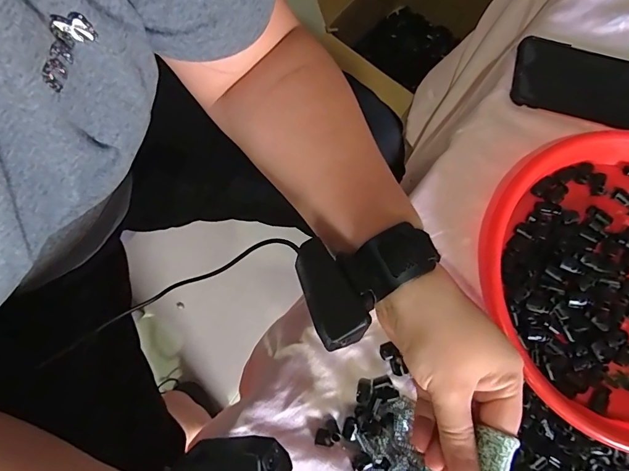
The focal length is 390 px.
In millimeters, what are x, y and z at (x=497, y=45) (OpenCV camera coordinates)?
(230, -239, 492)

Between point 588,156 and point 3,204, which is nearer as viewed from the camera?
point 3,204

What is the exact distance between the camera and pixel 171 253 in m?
0.826

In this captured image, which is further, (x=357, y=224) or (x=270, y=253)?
(x=270, y=253)

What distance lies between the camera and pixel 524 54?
0.377 m

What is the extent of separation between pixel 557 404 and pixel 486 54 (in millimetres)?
417

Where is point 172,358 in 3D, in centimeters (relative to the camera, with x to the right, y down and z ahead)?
(-28.4, 24.6, 78.2)

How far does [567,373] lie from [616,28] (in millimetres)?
341

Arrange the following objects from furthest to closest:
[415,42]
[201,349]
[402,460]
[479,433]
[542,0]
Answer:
1. [415,42]
2. [201,349]
3. [542,0]
4. [402,460]
5. [479,433]

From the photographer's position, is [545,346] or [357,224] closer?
[357,224]

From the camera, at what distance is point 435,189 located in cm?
35.8

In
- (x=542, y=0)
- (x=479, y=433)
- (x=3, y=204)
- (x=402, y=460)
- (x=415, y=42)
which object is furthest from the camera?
(x=415, y=42)

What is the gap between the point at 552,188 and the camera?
351 mm

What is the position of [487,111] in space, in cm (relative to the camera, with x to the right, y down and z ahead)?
(16.5, -11.8, 37.3)

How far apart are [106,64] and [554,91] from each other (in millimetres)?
381

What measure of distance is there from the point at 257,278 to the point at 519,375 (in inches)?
24.44

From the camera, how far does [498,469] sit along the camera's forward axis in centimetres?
22.6

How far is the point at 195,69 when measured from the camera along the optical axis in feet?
0.912

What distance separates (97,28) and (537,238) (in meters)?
0.347

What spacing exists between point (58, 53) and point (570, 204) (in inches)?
15.36

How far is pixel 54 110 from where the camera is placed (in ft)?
0.660

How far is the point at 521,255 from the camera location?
1.097ft

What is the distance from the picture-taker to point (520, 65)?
0.375 metres
